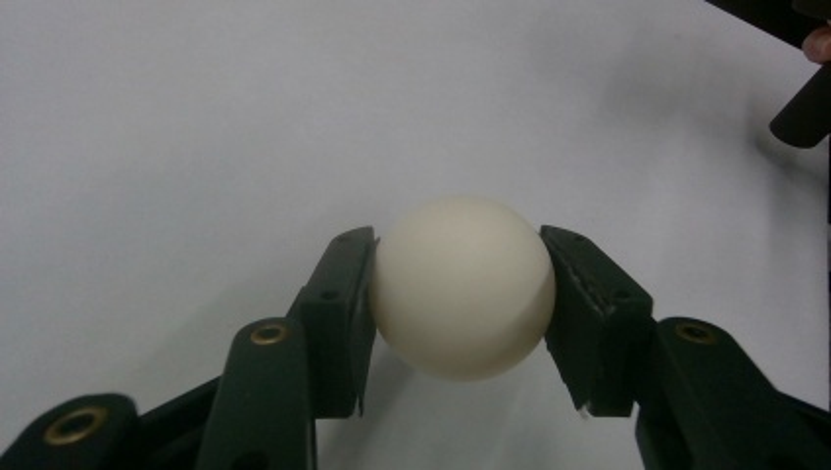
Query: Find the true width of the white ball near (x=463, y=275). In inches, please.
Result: It's about 1.3 in across.
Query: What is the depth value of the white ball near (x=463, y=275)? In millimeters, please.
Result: Roughly 70 mm from the viewpoint.
